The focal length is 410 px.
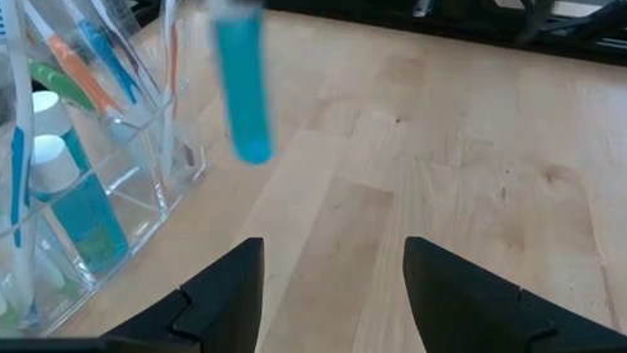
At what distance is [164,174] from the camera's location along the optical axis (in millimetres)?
287

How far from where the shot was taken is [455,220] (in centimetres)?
29.7

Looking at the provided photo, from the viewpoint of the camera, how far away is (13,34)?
14.9 cm

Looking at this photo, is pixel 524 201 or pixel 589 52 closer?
pixel 524 201

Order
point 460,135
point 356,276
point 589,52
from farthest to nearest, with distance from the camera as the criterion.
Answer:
point 589,52
point 460,135
point 356,276

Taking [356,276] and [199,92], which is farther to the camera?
[199,92]

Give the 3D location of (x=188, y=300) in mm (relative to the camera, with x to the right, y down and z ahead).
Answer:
(-22, 21, 70)

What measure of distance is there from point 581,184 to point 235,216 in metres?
0.27

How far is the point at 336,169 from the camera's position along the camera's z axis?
1.082 ft

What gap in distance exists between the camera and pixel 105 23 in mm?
254

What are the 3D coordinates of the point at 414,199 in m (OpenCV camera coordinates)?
(0.075, 0.018, 0.310)

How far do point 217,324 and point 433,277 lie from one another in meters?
0.05

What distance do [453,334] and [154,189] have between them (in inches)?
9.63

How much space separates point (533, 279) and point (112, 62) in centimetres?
30.1

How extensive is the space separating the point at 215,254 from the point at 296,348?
0.08m

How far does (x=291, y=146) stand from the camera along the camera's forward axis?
34.9cm

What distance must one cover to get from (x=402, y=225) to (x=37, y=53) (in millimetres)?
252

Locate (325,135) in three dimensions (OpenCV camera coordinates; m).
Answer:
(0.010, -0.036, 0.361)

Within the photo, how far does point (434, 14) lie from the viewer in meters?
0.51

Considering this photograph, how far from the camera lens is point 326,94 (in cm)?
40.8

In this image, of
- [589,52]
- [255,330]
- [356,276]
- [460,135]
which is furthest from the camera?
[589,52]

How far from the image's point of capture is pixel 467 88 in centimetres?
42.6

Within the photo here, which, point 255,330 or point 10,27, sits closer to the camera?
point 255,330
